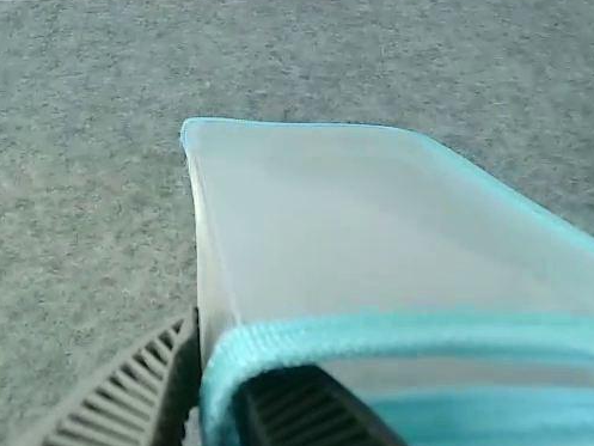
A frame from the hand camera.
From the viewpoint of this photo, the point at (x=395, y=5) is 333 mm away.
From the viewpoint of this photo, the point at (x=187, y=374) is 107 mm away.
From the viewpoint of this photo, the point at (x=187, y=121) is 256 mm away.
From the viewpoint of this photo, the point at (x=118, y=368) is 99 mm away.
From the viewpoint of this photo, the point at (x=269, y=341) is 101 mm away.
